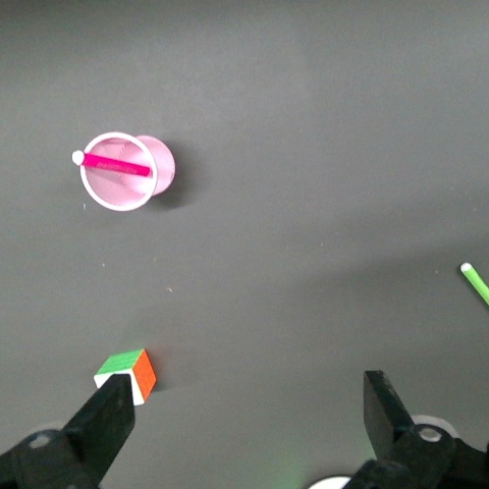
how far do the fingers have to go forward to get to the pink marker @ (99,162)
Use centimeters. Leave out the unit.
29.9

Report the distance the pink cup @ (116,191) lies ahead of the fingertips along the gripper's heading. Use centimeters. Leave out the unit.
36.0

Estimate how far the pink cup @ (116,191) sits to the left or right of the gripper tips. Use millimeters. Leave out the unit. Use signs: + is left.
197

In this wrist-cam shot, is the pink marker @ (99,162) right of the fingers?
No.

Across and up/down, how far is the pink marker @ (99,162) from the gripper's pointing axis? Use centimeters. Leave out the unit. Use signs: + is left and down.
[19.2, -13.6]

